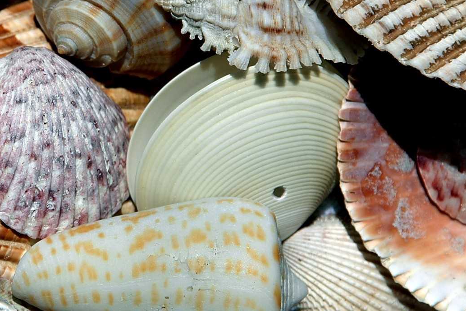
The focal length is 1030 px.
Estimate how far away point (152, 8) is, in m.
0.201
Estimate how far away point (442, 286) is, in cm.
20.2
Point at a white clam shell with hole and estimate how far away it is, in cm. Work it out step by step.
Location: (239, 139)
Endpoints: (129, 150), (336, 131)
Apparent size = √((336 - 129)² + (150 - 131)²) = 208 px
Actual size ≈ 4.1 cm
Distance = focal length · actual size / apparent size = 1030 · 4.1 / 208 = 20.3 cm
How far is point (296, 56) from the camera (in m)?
0.197
